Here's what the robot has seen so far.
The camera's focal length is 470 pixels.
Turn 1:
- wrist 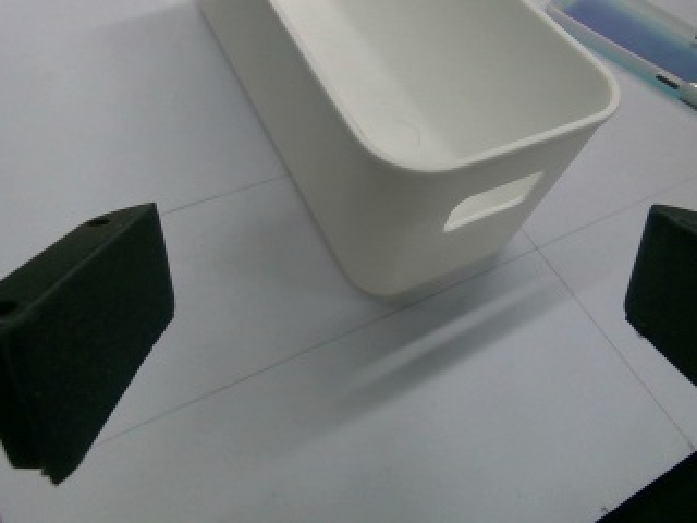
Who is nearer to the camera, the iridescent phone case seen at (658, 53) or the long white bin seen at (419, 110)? long white bin
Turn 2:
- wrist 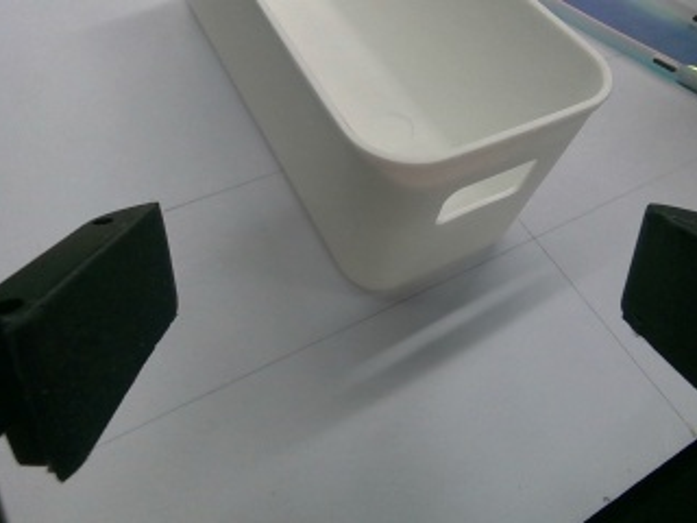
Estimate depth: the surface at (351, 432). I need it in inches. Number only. 7.2
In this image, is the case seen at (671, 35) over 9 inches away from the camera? Yes.
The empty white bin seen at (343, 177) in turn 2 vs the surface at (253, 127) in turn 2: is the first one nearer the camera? Yes.
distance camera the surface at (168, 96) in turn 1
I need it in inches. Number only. 10.8
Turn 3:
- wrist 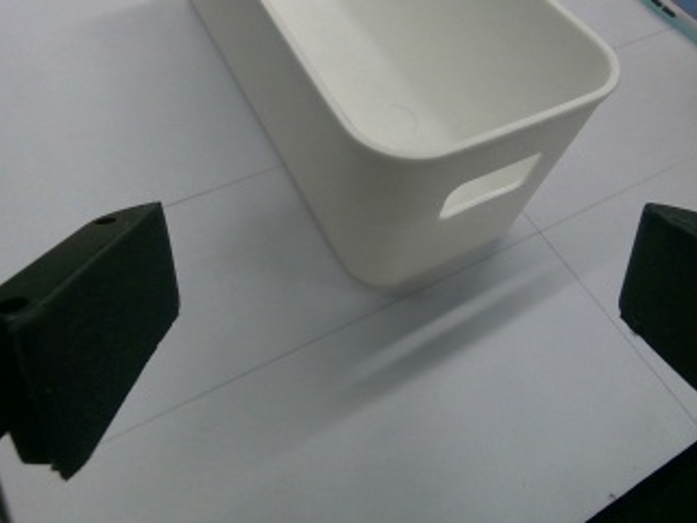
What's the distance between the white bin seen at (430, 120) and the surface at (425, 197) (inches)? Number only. 5.1
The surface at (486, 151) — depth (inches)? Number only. 5.3
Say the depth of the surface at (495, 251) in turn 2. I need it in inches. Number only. 9.0
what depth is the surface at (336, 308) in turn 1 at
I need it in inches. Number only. 8.3
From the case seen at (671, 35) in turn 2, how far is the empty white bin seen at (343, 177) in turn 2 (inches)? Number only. 12.5
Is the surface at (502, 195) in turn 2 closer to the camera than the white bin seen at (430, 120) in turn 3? Yes.
